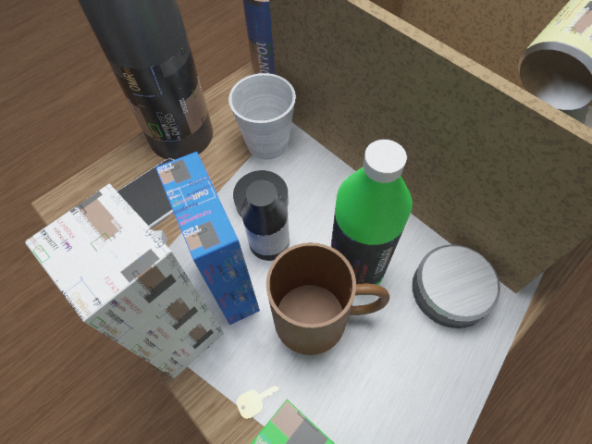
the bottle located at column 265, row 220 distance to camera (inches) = 17.1
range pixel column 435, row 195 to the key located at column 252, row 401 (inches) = 11.2
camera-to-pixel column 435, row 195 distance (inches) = 18.7
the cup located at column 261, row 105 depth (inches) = 22.4
